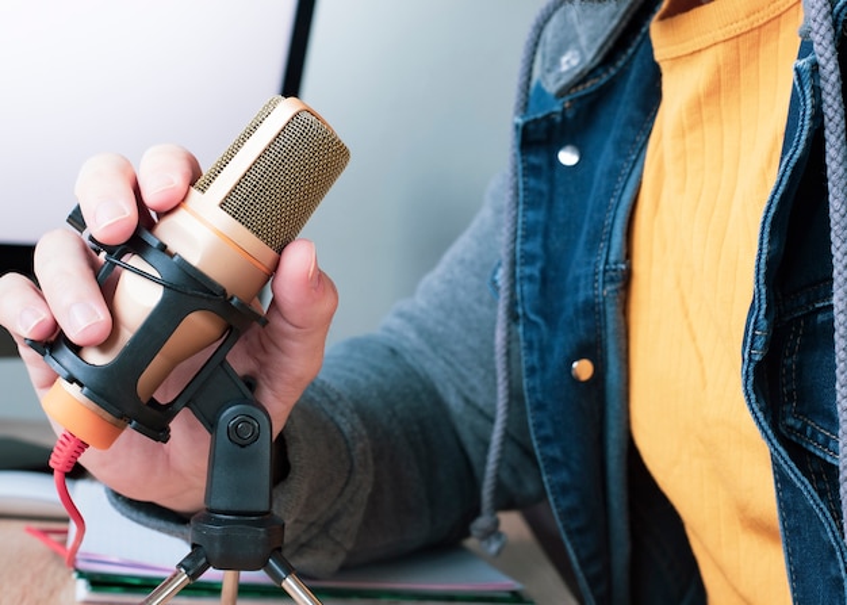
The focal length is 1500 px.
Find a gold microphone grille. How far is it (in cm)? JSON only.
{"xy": [283, 177], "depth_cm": 60.1}
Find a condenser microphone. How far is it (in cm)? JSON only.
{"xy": [204, 253], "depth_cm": 59.1}
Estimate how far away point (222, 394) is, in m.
0.619
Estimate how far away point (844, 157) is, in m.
0.645
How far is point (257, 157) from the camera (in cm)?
59.7
